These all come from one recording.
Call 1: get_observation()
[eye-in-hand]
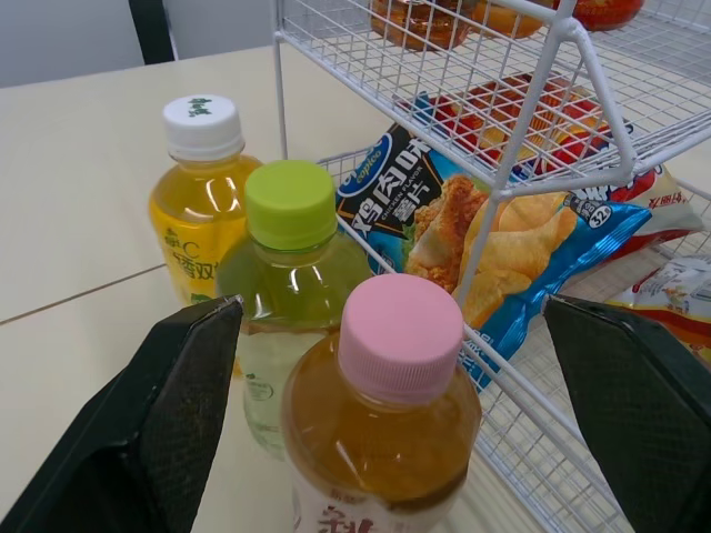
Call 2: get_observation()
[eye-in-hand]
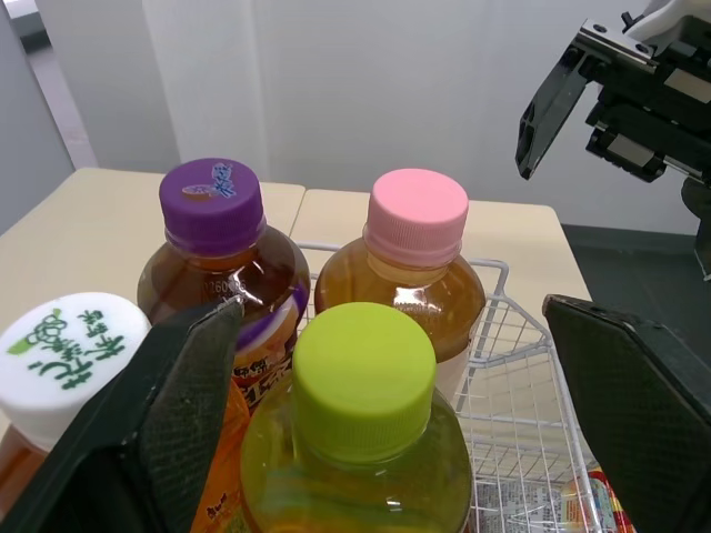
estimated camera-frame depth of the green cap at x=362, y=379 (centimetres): 7.8
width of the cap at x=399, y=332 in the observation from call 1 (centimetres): 2.7
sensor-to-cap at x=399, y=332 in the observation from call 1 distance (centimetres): 10.0
